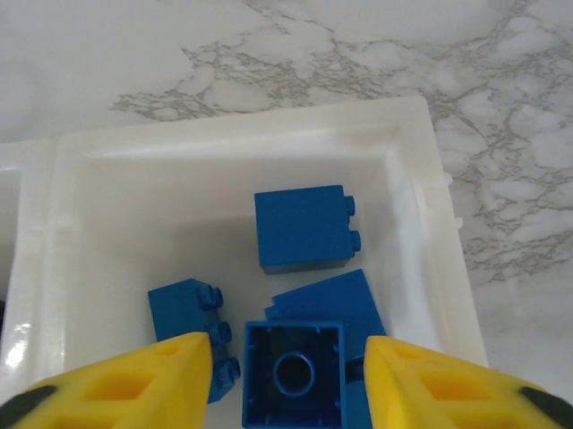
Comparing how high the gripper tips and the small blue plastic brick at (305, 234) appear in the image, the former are lower.
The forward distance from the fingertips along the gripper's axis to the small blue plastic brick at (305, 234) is 6.1 cm.
